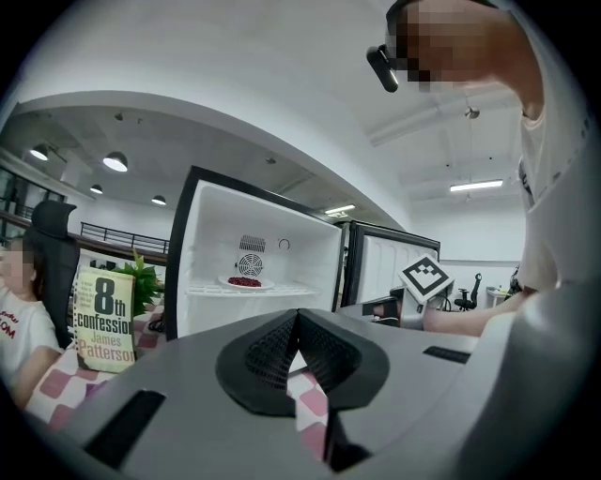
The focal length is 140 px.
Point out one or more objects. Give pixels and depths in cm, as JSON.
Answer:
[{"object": "red plate", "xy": [245, 282], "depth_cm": 34.0}]

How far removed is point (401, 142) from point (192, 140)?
3.932 meters

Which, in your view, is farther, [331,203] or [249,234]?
[331,203]

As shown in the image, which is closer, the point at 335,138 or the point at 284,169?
the point at 335,138

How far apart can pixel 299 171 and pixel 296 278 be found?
2984 mm

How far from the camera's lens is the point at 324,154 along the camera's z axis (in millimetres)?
1468

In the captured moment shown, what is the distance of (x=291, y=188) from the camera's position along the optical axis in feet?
12.296

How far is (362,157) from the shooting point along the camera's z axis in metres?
1.993

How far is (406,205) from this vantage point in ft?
10.992

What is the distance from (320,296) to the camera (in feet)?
1.372

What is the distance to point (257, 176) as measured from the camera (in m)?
3.243

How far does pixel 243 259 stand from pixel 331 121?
2.150 m

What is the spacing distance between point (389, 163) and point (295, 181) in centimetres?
226.4

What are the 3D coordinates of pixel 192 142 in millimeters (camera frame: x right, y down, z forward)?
(-1986, -1881, 1990)

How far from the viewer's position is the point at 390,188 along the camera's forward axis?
2642 mm

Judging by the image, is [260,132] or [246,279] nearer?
[246,279]

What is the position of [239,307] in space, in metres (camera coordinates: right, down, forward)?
(-0.196, 0.226, 0.434)

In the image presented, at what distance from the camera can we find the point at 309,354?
0.288 ft
